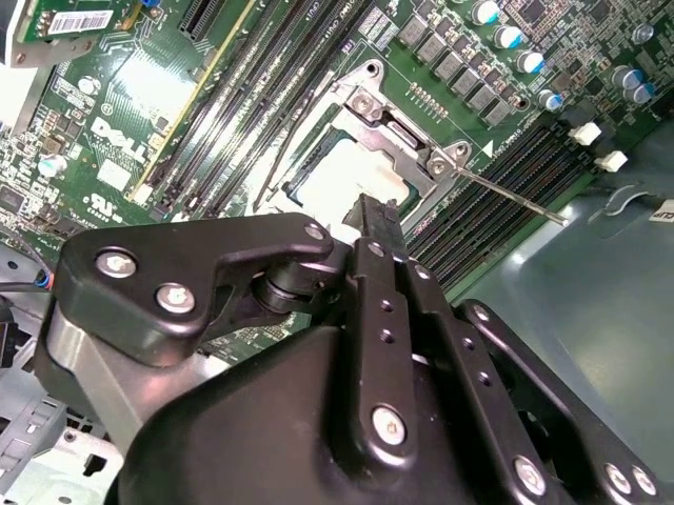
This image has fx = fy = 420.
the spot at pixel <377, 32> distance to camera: 17 cm
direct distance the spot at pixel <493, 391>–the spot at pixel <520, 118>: 15 cm
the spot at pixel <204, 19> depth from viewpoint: 16 cm
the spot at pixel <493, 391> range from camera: 8 cm
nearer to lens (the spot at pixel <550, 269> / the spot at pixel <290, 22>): the spot at pixel <290, 22>
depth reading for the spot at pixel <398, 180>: 20 cm
